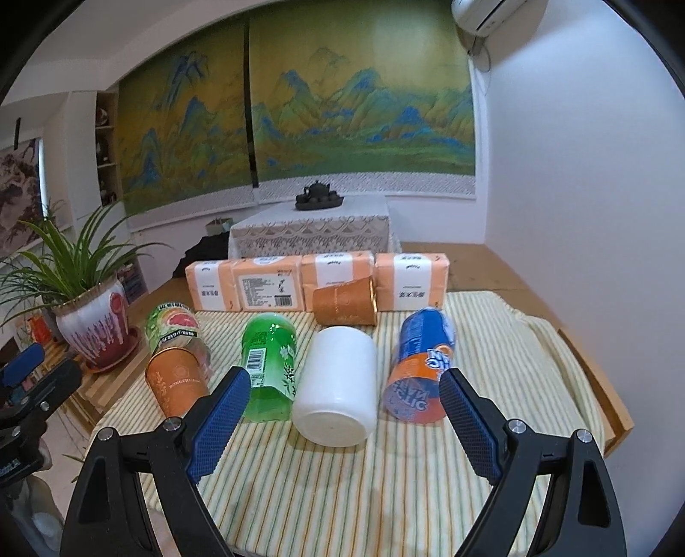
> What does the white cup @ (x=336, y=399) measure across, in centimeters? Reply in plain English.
The width of the white cup @ (x=336, y=399) is 6.6 centimeters.
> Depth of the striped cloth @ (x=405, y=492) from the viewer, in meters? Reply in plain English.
The estimated depth of the striped cloth @ (x=405, y=492) from the camera is 0.169 meters.
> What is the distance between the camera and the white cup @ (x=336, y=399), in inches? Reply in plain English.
The white cup @ (x=336, y=399) sits 7.4 inches from the camera.
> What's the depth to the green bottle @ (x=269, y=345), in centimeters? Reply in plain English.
The green bottle @ (x=269, y=345) lies at roughly 26.4 centimeters from the camera.
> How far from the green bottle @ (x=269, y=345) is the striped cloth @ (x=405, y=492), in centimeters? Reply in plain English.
In the real scene, the striped cloth @ (x=405, y=492) and the green bottle @ (x=269, y=345) are separated by 19.3 centimeters, point to point.
